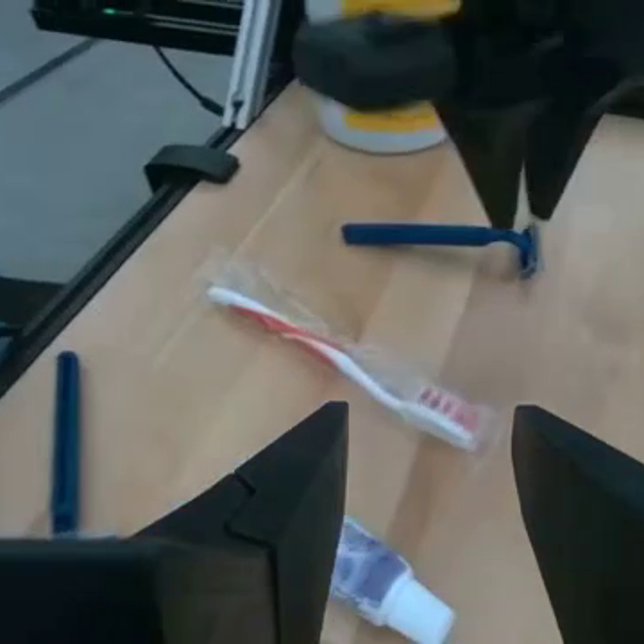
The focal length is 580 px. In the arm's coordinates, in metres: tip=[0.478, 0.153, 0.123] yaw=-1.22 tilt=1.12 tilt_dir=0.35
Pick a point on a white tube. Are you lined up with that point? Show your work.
White tube: at (378, 585)
Going straight down, the gripper lands at: (422, 616)
Gap right in the picture ~ -0.015 m
Gap up in the picture ~ 0.010 m
Picture right, in the arm's axes = (cos(yaw), sin(yaw)) = (cos(-1.22), sin(-1.22)) = (0.344, -0.939)
Picture up, in the arm's axes = (-sin(yaw), cos(yaw)) = (0.939, 0.344)
Move = gap right * picture right + gap up * picture up = -0.015 * (0.344, -0.939) + 0.010 * (0.939, 0.344) = (0.004, 0.018) m
New position = tip + move = (0.478, 0.153) + (0.004, 0.018) = (0.482, 0.171) m
Distance to move = sqrt(0.004**2 + 0.018**2) = 0.018 m
Lined up (within 0.02 m)? 0.018 < 0.02, so yes
